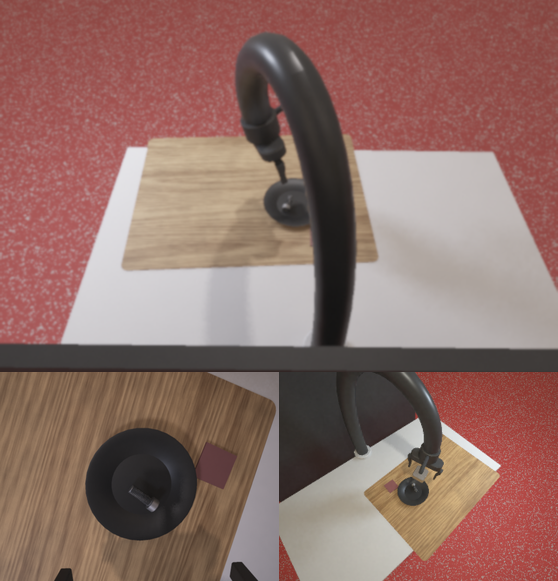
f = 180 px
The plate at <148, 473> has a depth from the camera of 25.0 cm.
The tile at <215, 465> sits 26.7 cm from the camera.
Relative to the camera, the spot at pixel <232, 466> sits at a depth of 27.2 cm.
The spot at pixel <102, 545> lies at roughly 25.1 cm from the camera.
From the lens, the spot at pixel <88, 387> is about 23.0 cm away.
